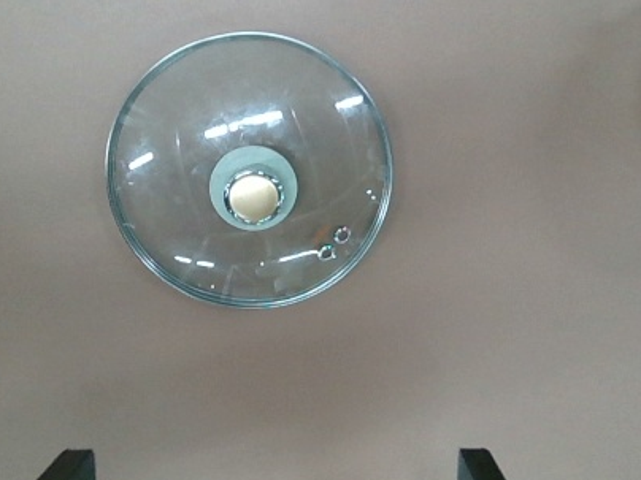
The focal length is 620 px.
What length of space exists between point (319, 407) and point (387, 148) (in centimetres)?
26.2

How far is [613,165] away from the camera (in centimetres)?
55.1

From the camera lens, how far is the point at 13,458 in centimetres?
58.7

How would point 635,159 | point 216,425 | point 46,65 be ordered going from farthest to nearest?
1. point 216,425
2. point 635,159
3. point 46,65

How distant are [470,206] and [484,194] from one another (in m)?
0.017

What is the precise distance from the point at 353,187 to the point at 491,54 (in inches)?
6.27

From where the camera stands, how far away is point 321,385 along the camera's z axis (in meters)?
0.595

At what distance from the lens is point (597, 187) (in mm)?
556

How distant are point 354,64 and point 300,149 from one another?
3.25 inches

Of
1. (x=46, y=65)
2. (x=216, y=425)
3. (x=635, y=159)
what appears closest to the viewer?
(x=46, y=65)

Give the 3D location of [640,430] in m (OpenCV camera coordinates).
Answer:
(0.340, 0.202, 0.654)

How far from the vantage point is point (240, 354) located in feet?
1.887

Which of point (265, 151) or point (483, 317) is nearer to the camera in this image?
point (265, 151)

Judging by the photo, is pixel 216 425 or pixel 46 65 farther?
pixel 216 425

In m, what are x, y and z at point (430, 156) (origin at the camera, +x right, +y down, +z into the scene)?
(0.095, -0.073, 0.531)

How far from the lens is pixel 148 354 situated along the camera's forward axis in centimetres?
56.6

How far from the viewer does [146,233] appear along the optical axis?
1.727 feet

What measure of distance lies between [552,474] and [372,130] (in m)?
0.426

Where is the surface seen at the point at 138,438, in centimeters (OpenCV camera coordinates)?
(-17.5, 19.1, 59.4)

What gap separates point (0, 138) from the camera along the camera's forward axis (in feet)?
1.606

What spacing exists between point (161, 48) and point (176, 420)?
13.53 inches

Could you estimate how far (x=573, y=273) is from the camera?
0.583 metres

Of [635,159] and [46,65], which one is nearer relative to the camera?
[46,65]
